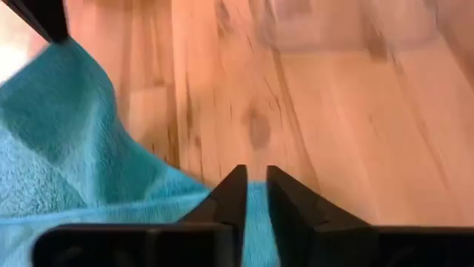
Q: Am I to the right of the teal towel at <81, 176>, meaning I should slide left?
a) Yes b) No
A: a) Yes
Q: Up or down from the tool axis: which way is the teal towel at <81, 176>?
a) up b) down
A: b) down
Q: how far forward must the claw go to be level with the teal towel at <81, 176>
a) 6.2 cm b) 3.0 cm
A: a) 6.2 cm
